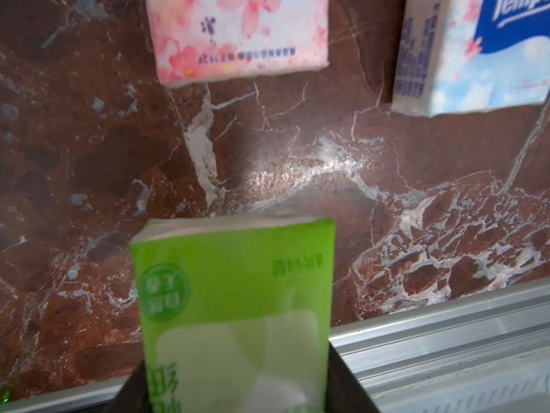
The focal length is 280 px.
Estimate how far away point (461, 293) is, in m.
0.187
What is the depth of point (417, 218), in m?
0.155
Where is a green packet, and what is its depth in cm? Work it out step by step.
Pixel: (233, 289)
Endpoints: (141, 330), (329, 330)
Size in the image = 329 - 141 = 188 px
Real size ~ 4.7 cm
Distance from the camera = focal length * real size / size in the image = 280 * 4.7 / 188 = 7.0 cm
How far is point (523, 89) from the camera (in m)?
0.103
